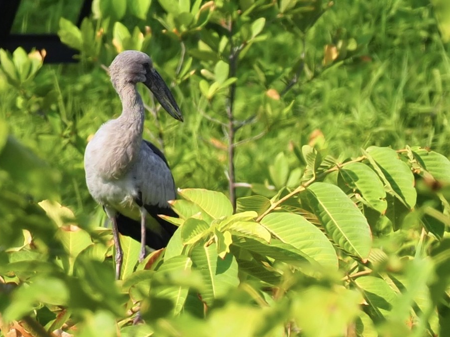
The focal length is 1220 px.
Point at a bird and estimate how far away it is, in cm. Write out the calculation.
Position in the image: (132, 161)
Edge pixels: (119, 277), (130, 50)
Size in pixels = sqrt((130 - 119)^2 + (277 - 50)^2) = 227 px
Real size: about 59.6 cm
Distance from the camera = focal length * real size / size in pixels = 1220 * 59.6 / 227 = 320.3 cm
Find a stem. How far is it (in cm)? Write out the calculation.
Position in the image: (231, 118)
Edge pixels: (229, 18), (233, 211)
Size in pixels = sqrt((233 - 229)^2 + (211 - 18)^2) = 193 px
Real size: about 51.4 cm
Distance from the camera = focal length * real size / size in pixels = 1220 * 51.4 / 193 = 324.9 cm
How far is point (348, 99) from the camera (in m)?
4.382
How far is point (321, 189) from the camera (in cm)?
213.9
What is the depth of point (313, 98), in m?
4.518
